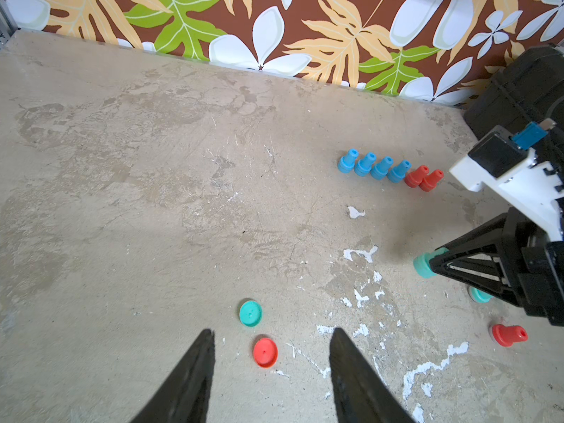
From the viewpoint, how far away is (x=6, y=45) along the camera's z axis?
0.365m

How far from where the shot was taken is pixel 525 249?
7.62 inches

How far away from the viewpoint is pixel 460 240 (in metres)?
0.271

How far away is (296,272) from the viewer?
1.030 ft

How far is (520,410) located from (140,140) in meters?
0.606

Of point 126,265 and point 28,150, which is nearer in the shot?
point 126,265

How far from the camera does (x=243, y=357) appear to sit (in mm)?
252

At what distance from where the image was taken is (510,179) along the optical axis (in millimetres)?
204

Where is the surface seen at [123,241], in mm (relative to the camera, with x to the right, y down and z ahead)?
(-187, 33, 274)

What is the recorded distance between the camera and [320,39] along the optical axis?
51.4cm

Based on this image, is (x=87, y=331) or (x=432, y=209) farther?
(x=432, y=209)

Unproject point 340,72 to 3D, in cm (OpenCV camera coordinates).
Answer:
(14.3, -32.0, 58.4)

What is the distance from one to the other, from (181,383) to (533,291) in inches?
10.28

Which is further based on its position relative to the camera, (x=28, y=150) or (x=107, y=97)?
(x=107, y=97)

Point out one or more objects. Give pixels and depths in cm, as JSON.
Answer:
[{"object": "green cap", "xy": [250, 313], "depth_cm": 27.3}]

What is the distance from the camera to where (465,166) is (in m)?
0.222

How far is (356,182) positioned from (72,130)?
1.456ft

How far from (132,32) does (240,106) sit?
10.35 inches
